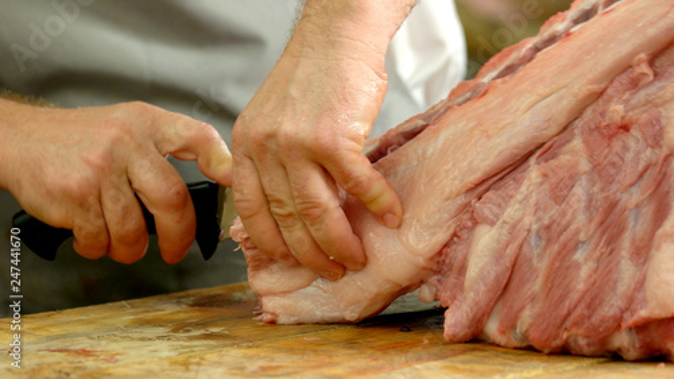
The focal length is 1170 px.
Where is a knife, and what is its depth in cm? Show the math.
Pixel: (204, 208)
Opposite edges: (23, 238), (233, 211)
Apparent size = √((233 − 23)² + (238 − 211)²) = 212 px
Physical size ≈ 14.5 cm
Depth = focal length × physical size ÷ apparent size = 1170 × 14.5 ÷ 212 = 80.0 cm
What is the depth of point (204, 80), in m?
0.949
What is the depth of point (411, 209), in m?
0.704
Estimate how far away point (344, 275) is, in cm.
72.2
